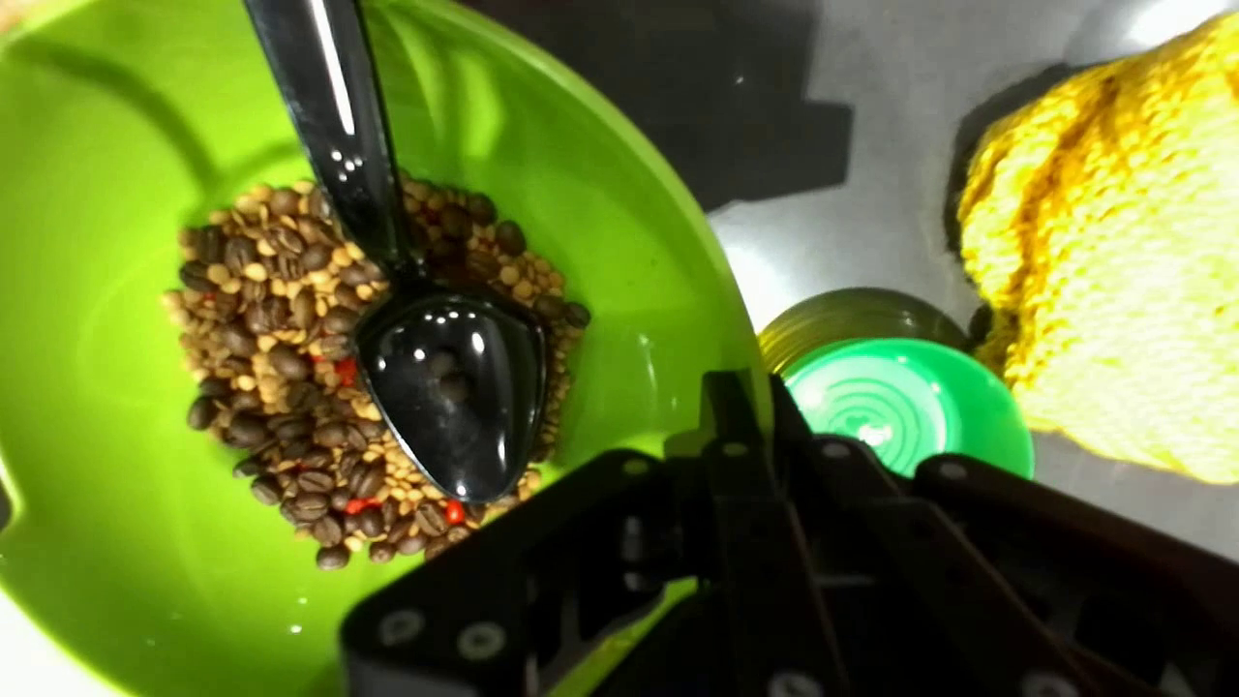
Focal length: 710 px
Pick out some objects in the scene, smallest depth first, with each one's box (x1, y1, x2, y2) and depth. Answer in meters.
1. black plastic spoon: [246, 0, 547, 502]; 0.190 m
2. coffee bean: [178, 260, 218, 292]; 0.197 m
3. coffee bean: [495, 221, 527, 257]; 0.201 m
4. coffee bean: [220, 322, 257, 358]; 0.202 m
5. coffee bean: [300, 244, 332, 272]; 0.203 m
6. coffee bean: [187, 395, 220, 431]; 0.205 m
7. coffee bean: [269, 344, 312, 380]; 0.206 m
8. coffee bean: [227, 413, 270, 448]; 0.207 m
9. coffee bean: [323, 306, 358, 334]; 0.208 m
10. coffee bean: [251, 475, 283, 505]; 0.210 m
11. coffee bean: [296, 470, 335, 494]; 0.214 m
12. coffee bean: [311, 514, 344, 547]; 0.216 m
13. coffee bean: [316, 545, 350, 570]; 0.217 m
14. coffee bean: [357, 507, 384, 538]; 0.218 m
15. coffee bean: [414, 501, 449, 537]; 0.222 m
16. yellow cloth: [958, 15, 1239, 483]; 0.257 m

